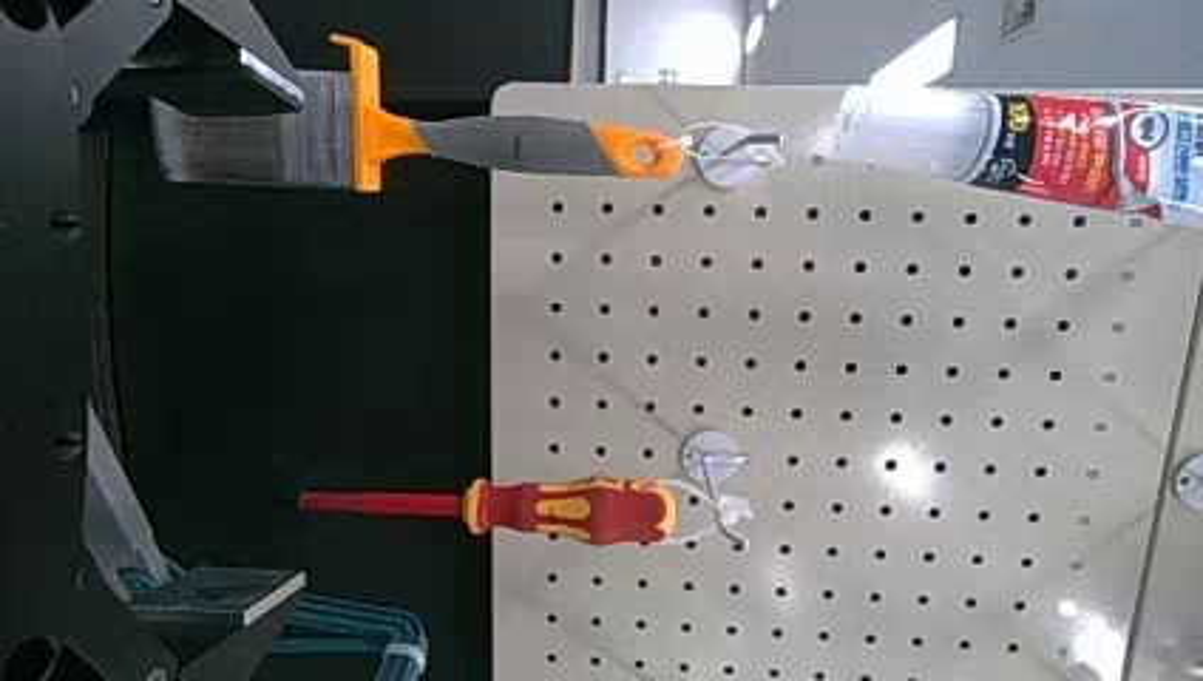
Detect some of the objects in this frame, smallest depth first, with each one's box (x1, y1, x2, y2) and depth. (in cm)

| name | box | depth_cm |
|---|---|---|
| red yellow screwdriver | [298, 477, 678, 545] | 28.2 |
| white pegboard | [494, 85, 1203, 681] | 35.6 |
| white pegboard hook | [661, 428, 755, 550] | 36.7 |

